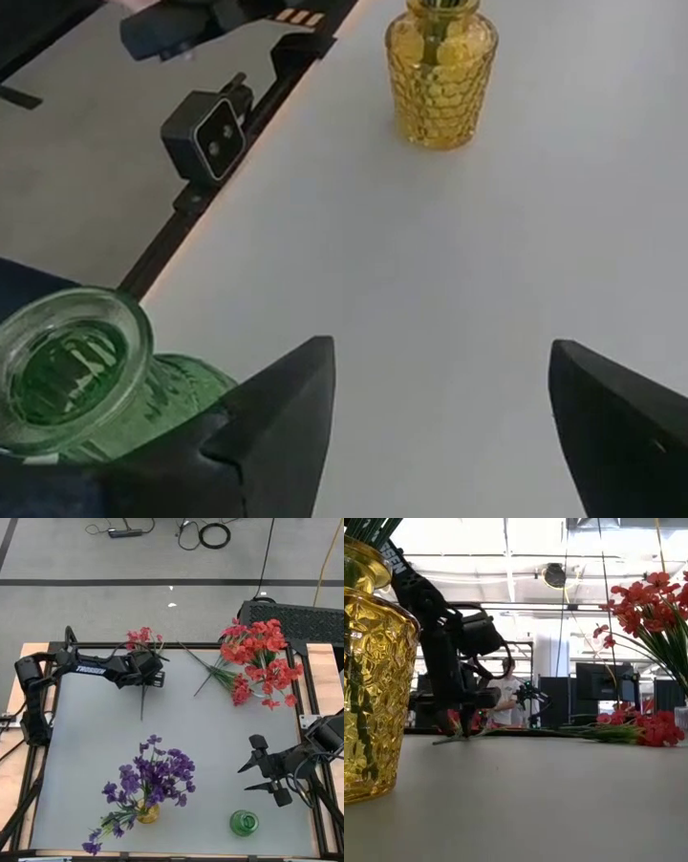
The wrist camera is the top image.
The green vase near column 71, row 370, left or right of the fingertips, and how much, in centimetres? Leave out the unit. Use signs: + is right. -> -10.7
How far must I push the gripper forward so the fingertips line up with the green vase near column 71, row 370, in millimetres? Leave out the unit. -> 38
